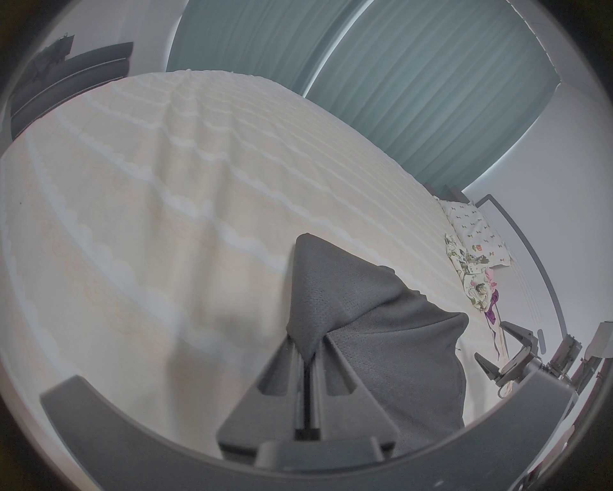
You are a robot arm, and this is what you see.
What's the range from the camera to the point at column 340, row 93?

~101.3 cm.

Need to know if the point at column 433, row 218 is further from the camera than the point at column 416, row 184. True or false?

False.

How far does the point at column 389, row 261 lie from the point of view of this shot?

~23.3 cm.

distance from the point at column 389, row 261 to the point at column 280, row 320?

~19.1 cm.

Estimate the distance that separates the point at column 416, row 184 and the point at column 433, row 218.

~48.6 cm.

